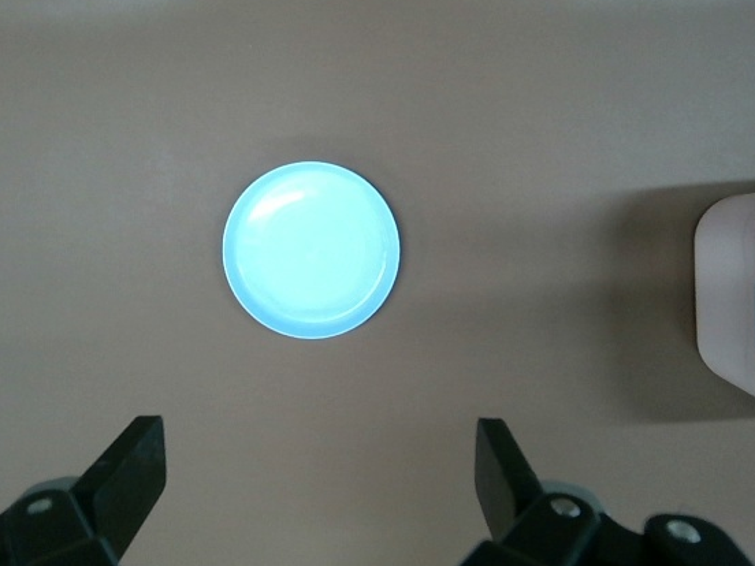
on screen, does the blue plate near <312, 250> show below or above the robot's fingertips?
The blue plate near <312, 250> appears above the robot's fingertips in the image.
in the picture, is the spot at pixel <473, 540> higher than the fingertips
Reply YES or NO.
NO.
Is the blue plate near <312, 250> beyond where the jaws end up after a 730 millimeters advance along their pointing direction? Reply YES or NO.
NO
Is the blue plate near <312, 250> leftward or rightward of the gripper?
Confirmed: left.
